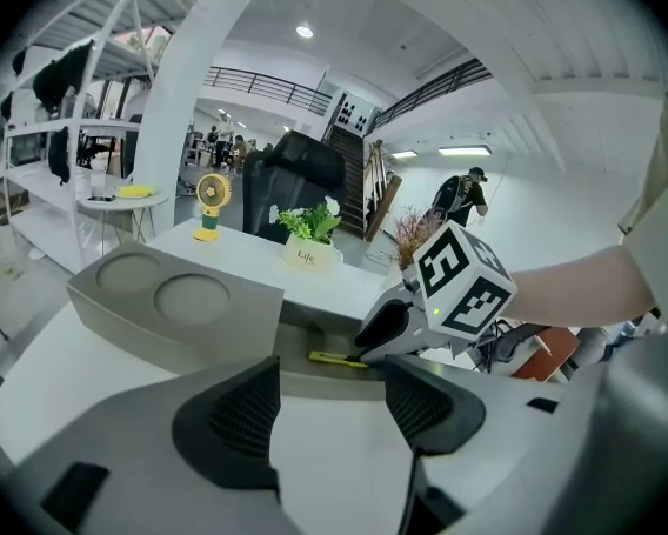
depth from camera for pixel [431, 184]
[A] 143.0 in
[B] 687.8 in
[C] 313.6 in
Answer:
[A] 143.0 in
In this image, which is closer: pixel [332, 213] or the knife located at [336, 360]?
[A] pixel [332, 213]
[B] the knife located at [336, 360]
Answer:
[B] the knife located at [336, 360]
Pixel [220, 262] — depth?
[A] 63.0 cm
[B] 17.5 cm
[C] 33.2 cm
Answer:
[C] 33.2 cm
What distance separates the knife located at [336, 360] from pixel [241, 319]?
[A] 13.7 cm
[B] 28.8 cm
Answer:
[A] 13.7 cm
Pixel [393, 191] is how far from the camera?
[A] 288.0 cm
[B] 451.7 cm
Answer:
[A] 288.0 cm
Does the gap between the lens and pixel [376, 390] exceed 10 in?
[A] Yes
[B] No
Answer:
[B] No
